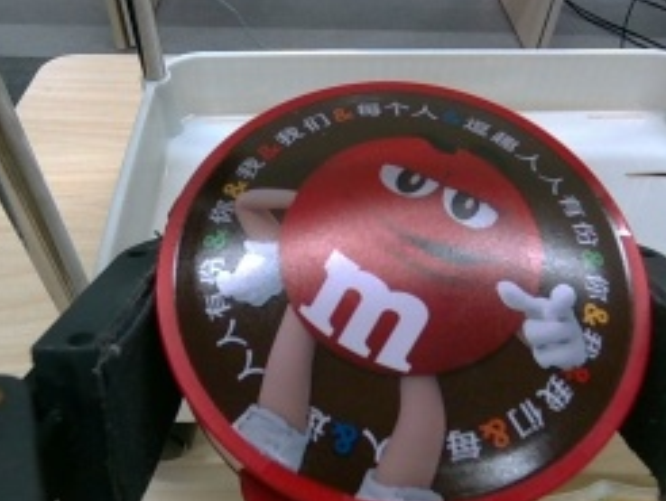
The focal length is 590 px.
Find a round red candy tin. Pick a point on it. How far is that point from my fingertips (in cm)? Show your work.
Where the fingertips would meet: pixel (385, 269), depth ~ 11.4 cm
Round red candy tin: pixel (404, 315), depth ~ 7.6 cm
Forward = object depth - fingertip depth = 7.6 - 11.4 = -3.8 cm
Right of the fingertips ~ -0.1 cm
Down from the fingertips ~ 0.3 cm
Distance = sqrt(forward**2 + right**2 + down**2) = sqrt((-3.8)**2 + (-0.1)**2 + 0.3**2) = 3.8 cm
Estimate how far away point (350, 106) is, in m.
0.095
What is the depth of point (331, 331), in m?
0.075
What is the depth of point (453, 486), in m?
0.066
